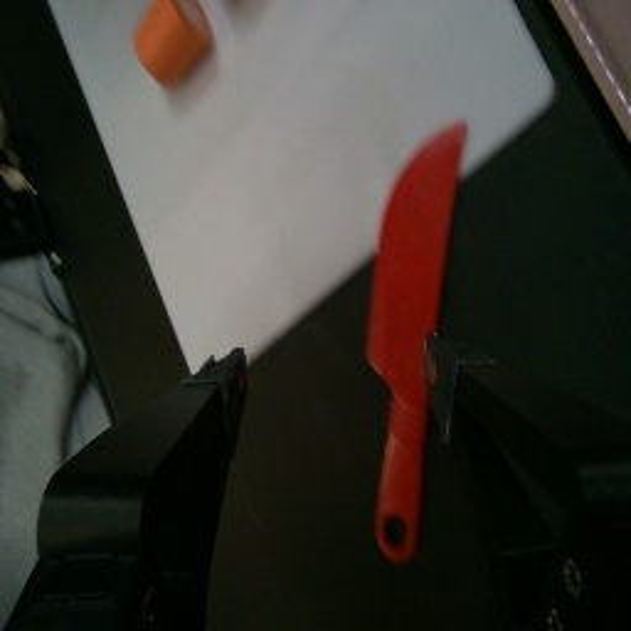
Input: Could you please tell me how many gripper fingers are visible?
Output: Two gripper fingers.
Input: Depth of the red toy knife at x=407, y=272 from the viewer?
Output: From where the picture was taken, the red toy knife at x=407, y=272 is about 9.0 in away.
Input: distance from camera to the surface at x=213, y=348?
Output: In camera coordinates, the surface at x=213, y=348 has a depth of 11.1 in.
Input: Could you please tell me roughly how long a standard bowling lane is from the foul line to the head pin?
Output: It is about 18.3 metres, or 60 feet, from the foul line to the head pin.
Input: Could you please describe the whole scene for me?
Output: A red plastic knife lies on a dark surface between two black gripper fingers, partly overlapping a white board. An orange cylindrical piece sits on the board near the top left. Some grey fabric is visible at the left edge, and the lighting is dim.
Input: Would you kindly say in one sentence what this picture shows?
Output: It shows a gripper's view of a red plastic knife on a dark surface beside a white board with an orange cylindrical object on it.
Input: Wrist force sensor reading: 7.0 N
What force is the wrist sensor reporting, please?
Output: 7.0 N.
Input: depth from camera for the surface at x=407, y=338
Output: The photo places the surface at x=407, y=338 at a depth of 9.0 in.
